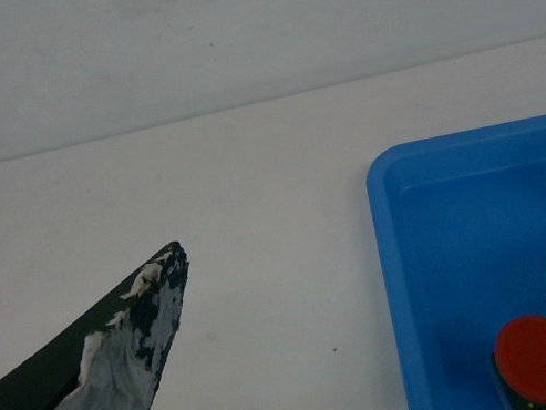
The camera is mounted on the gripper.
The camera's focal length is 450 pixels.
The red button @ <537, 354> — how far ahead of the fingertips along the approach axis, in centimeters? 5.3
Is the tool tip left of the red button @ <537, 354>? yes
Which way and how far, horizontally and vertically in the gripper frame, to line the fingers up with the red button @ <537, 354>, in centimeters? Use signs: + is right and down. [8.4, 11.1]
